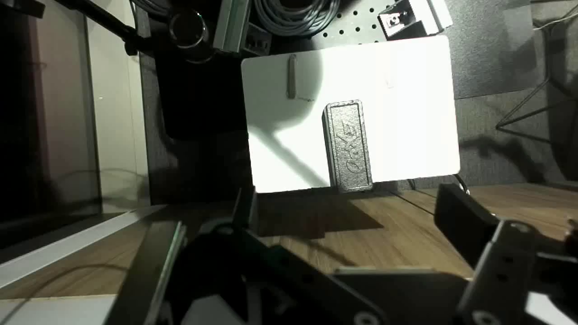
How far away does pixel (451, 13) sit from the point where this was shot, in centimeters?
Answer: 52 cm.
Which is the closer of the two, pixel (139, 281) or pixel (312, 154)?
Answer: Pixel (139, 281).
Judging by depth only, is the eraser near (349, 146) nearer to the viewer than pixel (406, 245)? Reply YES or NO.
Answer: YES.
